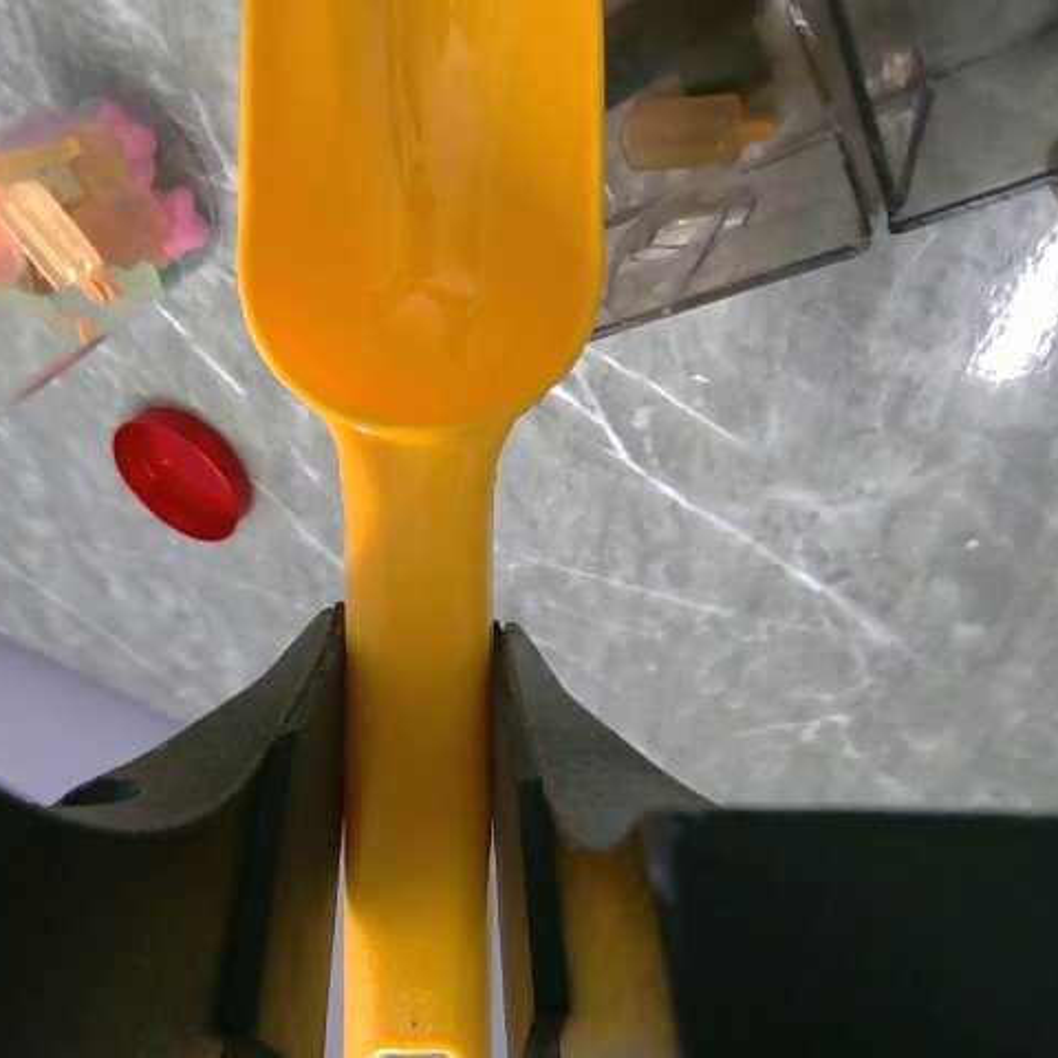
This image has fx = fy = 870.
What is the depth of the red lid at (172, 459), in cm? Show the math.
Real size ≈ 6.1 cm
Edge pixels: (132, 419), (236, 524)
Size in the image = √((236 − 132)² + (524 − 419)²) = 148 px
Distance = focal length × real size / size in the image = 870 × 6.1 / 148 = 35.9 cm
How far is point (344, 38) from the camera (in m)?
0.118
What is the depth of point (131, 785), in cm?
7.7
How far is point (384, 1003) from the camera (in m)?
0.127
